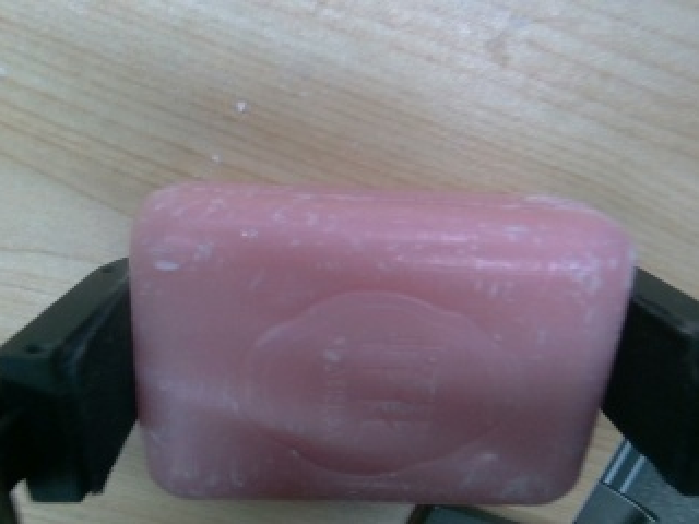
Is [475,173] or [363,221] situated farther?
[475,173]

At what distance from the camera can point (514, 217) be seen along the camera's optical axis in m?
0.067

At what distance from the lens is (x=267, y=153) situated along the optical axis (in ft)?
0.279

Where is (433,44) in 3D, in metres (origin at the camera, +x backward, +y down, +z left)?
(-0.081, -0.037, -0.014)

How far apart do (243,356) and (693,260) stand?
8.7 cm

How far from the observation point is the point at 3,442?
5.6 cm

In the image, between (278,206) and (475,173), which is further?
(475,173)

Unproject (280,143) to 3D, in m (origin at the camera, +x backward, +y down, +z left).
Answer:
(-0.084, -0.021, 0.012)

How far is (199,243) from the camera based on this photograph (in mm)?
64

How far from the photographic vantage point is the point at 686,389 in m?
0.068

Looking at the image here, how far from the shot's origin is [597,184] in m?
0.088

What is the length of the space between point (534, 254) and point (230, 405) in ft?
0.162

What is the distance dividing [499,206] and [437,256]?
0.040 feet

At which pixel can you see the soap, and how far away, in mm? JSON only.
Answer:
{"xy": [383, 350], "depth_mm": 69}

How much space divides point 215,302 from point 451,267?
0.033 metres

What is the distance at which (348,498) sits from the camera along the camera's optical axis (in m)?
0.077

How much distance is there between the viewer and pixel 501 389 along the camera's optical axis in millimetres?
71
